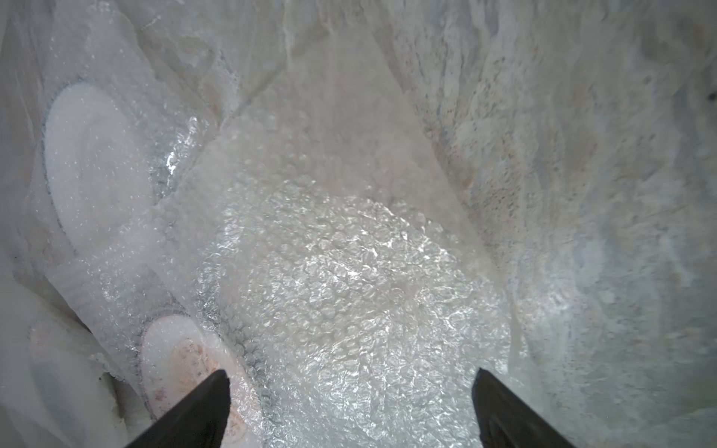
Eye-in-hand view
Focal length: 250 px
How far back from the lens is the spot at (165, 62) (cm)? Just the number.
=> 21.2
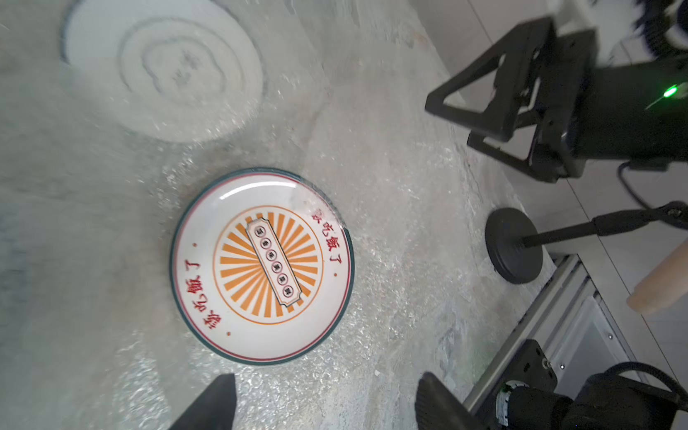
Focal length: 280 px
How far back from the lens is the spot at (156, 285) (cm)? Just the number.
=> 22.5
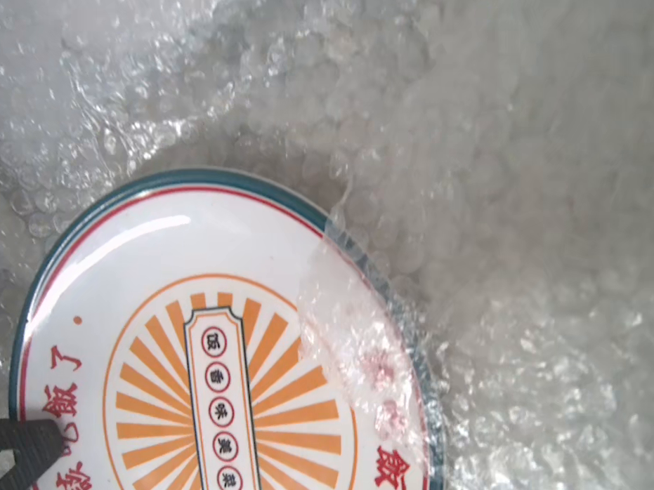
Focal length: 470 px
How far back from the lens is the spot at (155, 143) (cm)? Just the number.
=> 20.9
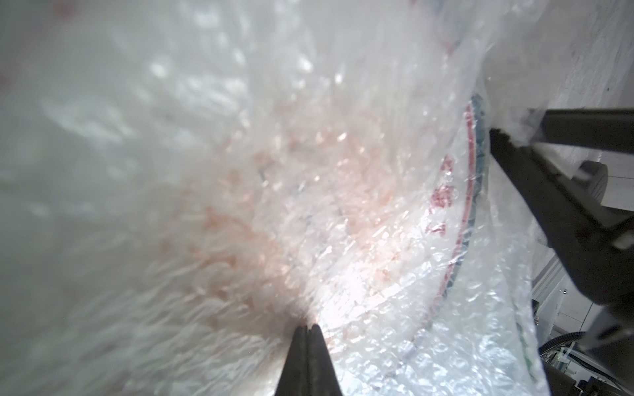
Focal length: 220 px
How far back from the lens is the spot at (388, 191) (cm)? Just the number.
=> 8.6
